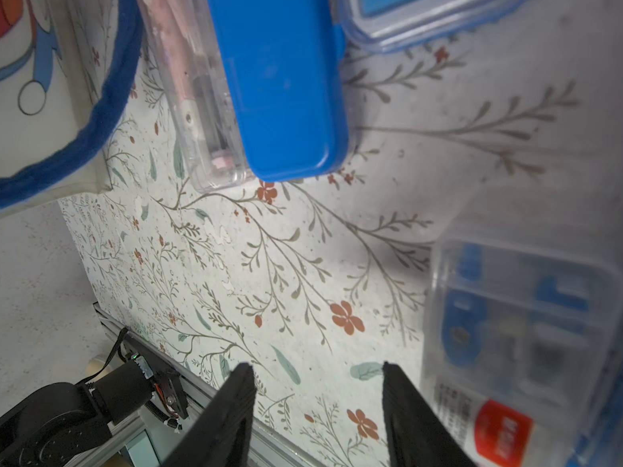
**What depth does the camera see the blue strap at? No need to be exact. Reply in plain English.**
The camera is 5 inches from the blue strap.

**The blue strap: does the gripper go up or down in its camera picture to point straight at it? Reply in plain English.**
Shift up.

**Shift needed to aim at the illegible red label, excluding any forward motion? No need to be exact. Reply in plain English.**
The move is 2 inches to the right and 0 inches down.

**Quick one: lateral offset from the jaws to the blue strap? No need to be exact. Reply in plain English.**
That's 6 inches to the left.

